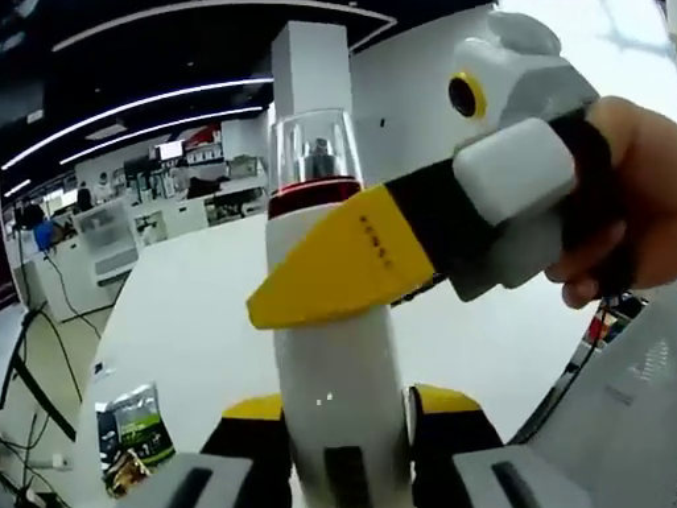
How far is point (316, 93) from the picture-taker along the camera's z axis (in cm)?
258.4

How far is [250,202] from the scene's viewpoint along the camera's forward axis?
8.900ft

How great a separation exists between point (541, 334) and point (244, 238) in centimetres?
84.3

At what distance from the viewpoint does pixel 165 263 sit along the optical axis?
0.742 metres

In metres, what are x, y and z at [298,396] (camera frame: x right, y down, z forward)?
(-0.013, 0.044, 0.079)

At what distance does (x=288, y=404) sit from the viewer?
81 mm

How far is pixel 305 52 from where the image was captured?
2375 millimetres

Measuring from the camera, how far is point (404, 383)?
0.960 feet

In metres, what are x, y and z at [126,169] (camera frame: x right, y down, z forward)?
(-3.806, -1.527, 3.728)

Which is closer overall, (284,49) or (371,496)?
(371,496)

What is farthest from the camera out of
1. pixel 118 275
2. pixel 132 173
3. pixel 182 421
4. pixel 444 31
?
pixel 132 173

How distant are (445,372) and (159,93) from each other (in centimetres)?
525.0

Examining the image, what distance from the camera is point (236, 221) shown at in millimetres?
1106

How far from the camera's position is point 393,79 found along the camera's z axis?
9.748 ft

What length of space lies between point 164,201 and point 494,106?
2.934 meters

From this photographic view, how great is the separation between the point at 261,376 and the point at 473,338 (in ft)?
0.953

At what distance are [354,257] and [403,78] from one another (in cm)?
359.2

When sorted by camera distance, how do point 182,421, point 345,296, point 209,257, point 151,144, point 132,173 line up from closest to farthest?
point 345,296 → point 182,421 → point 209,257 → point 132,173 → point 151,144

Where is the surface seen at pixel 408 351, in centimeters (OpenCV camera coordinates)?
(9.1, 12.8, 34.2)

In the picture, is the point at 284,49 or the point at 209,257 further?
the point at 284,49

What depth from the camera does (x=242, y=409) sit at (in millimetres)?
85

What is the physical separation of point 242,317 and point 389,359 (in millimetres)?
416

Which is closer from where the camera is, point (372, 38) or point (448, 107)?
point (448, 107)
